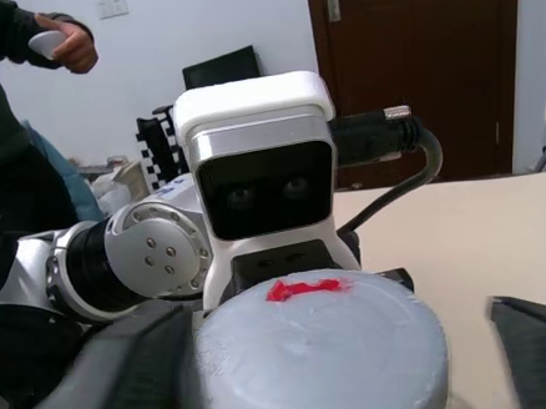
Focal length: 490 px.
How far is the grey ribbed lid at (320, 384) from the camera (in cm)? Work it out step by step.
Real size ≈ 4.6 cm
Endpoints: (185, 384), (446, 384)
Size in the image = 446 − 185 = 261 px
Depth = focal length × real size ÷ size in the image = 490 × 4.6 ÷ 261 = 8.6 cm
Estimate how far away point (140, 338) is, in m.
0.076
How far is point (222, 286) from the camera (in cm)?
18.7
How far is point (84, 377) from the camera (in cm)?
6.8
